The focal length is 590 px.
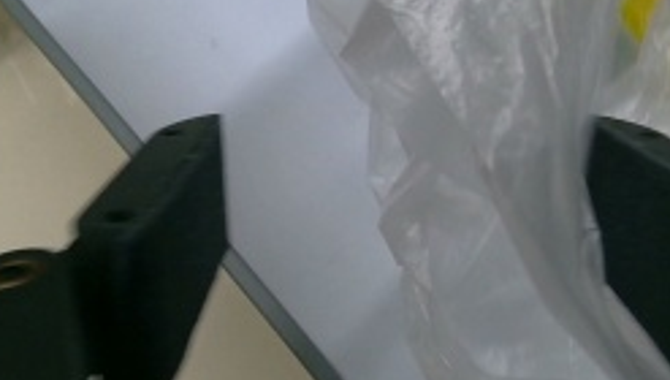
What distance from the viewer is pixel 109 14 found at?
0.897 ft

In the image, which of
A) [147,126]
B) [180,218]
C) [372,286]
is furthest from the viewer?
[147,126]

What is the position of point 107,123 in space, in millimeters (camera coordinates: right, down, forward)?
(-61, -18, 159)

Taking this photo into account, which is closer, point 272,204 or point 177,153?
point 177,153

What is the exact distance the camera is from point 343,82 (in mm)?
253

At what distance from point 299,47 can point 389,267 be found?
0.343 ft

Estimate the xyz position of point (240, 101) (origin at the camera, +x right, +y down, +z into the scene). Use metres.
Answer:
(-0.041, -0.038, 0.255)

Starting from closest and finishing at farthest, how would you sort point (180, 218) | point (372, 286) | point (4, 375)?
1. point (4, 375)
2. point (180, 218)
3. point (372, 286)

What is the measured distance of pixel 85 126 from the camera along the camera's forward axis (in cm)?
25.2

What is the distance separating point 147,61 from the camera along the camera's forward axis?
26.5 centimetres

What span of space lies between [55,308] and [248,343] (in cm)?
16.4

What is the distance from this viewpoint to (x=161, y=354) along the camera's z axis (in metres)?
0.079

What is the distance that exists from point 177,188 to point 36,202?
0.625ft

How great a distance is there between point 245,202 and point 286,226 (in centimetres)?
2.0

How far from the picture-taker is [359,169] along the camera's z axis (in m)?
0.240

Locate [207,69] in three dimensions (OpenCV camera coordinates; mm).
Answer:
(-56, -54, 261)

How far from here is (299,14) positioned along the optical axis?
10.39 inches

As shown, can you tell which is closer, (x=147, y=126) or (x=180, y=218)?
(x=180, y=218)

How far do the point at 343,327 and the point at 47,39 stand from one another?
13.8 centimetres

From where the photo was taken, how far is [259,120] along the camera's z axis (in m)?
0.251

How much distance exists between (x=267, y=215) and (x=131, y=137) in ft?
0.289

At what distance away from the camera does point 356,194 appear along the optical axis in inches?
9.36

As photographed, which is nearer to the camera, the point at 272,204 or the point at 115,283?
the point at 115,283
